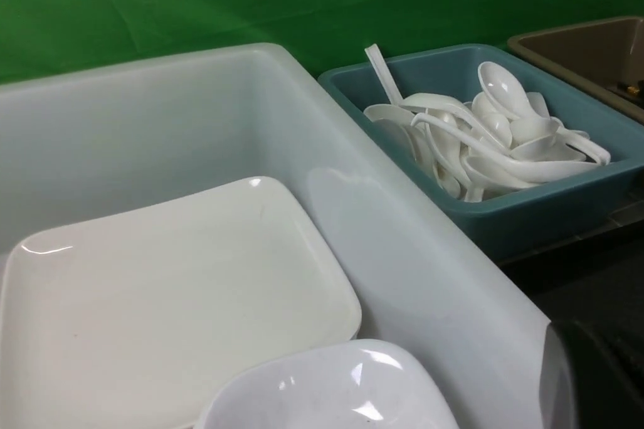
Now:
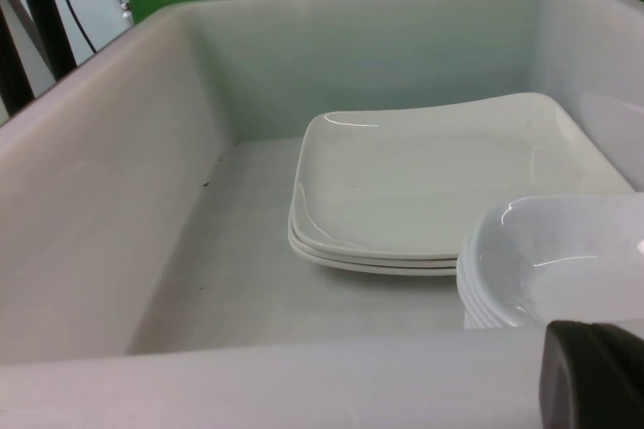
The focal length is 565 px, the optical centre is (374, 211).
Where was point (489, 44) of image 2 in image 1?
[209, 126]
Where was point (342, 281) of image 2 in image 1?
out of view
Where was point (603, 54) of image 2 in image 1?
[314, 154]
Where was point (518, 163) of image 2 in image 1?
[255, 262]
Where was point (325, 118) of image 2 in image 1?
[25, 247]
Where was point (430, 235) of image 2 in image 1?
[169, 386]
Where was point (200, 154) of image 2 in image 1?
out of view
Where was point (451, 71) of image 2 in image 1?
[174, 157]
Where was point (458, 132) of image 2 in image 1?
[192, 229]
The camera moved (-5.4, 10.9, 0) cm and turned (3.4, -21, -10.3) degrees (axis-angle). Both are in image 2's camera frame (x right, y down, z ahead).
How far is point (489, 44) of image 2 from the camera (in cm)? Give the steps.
Same point in image 1: (209, 126)
Lens distortion: small
Corrected for the turn = (209, 126) rotated by (-3.4, 21, 10.3) degrees = (434, 154)
Disparity in y = 154 - 44 = 110 px
Pixels from centre = 154 - 211 = -57 px
Depth = (focal length * move down - pixels from centre * move ahead) / disparity = (565 * 10.9 - (-57) * 0) / 110 = (6158.5 - 0) / 110 = 6158.5 / 110 = 56.0 cm
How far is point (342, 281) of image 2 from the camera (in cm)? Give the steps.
Same point in image 1: out of view, so can't triangulate
Depth ≈ 38.3 cm
